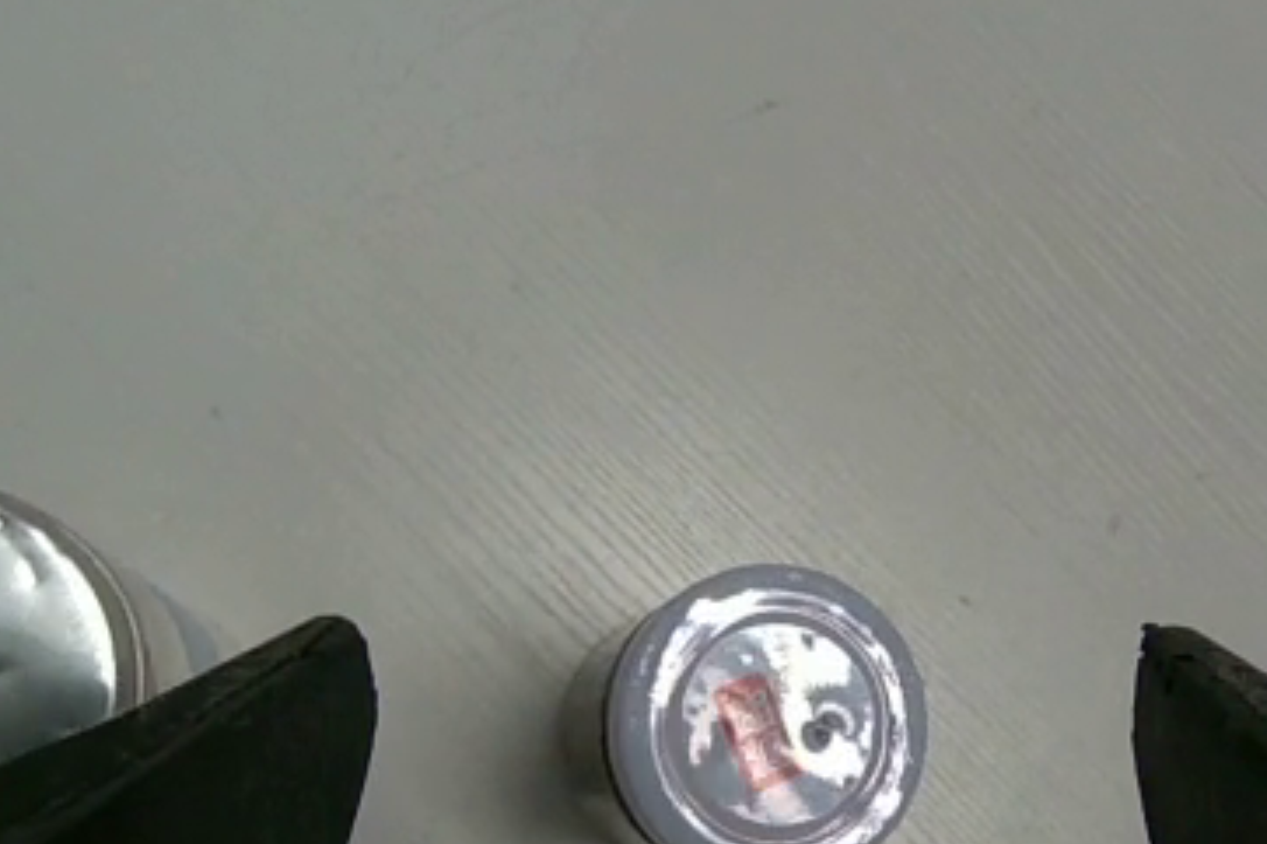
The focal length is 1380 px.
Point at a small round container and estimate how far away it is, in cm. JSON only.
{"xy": [747, 726], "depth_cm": 25.7}
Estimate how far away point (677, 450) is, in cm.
36.2
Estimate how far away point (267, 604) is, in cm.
32.7
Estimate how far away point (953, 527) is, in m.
0.379
